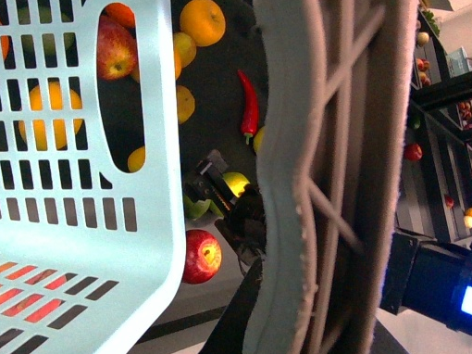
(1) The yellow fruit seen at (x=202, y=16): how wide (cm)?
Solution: 7.9
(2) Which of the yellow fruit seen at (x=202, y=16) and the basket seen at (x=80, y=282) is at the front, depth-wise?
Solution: basket
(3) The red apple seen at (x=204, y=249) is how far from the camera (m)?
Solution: 0.517
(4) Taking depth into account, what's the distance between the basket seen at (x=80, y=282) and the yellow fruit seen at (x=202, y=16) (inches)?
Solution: 21.1
